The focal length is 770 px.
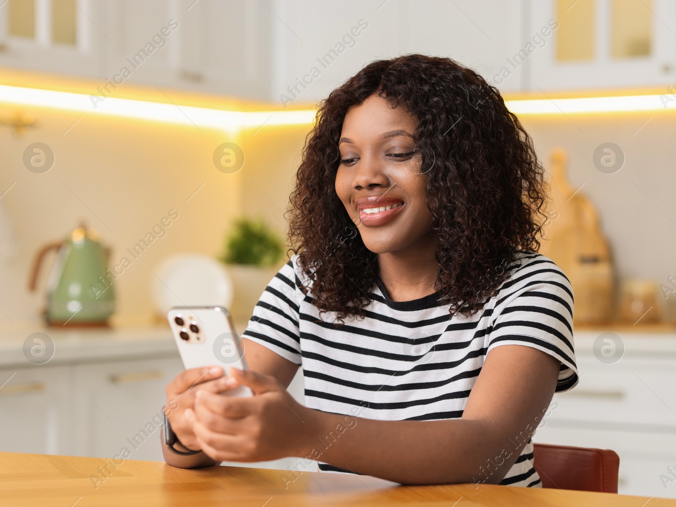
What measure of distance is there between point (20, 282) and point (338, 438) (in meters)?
1.99

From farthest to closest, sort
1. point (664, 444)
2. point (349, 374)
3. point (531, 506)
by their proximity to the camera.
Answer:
1. point (664, 444)
2. point (349, 374)
3. point (531, 506)

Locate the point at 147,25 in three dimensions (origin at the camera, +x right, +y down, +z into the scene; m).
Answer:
(-0.62, -0.74, 2.49)

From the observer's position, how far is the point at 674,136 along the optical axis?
2613mm

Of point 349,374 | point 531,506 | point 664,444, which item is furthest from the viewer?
point 664,444

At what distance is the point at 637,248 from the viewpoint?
8.81 feet

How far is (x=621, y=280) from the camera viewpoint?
8.89 feet

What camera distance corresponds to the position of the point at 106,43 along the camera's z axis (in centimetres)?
235

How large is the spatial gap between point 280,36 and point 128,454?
161 centimetres

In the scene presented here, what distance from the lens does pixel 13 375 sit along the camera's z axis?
1.86 m

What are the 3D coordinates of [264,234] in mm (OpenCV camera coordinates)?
(-277, -70, 2880)

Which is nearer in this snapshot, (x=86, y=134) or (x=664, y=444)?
(x=664, y=444)

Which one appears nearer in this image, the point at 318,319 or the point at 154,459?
the point at 318,319

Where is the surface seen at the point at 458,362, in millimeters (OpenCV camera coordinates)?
(172, 156, 1102)

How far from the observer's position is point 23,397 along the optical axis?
74.2 inches

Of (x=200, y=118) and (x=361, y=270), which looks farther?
(x=200, y=118)

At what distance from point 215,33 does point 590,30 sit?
1264 millimetres

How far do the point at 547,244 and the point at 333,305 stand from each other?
1.63m

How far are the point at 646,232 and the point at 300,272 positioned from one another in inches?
70.1

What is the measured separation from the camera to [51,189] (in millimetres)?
2557

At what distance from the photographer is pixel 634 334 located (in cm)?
225

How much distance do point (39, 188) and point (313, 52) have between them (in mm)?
1066

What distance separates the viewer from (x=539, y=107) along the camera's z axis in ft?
8.96
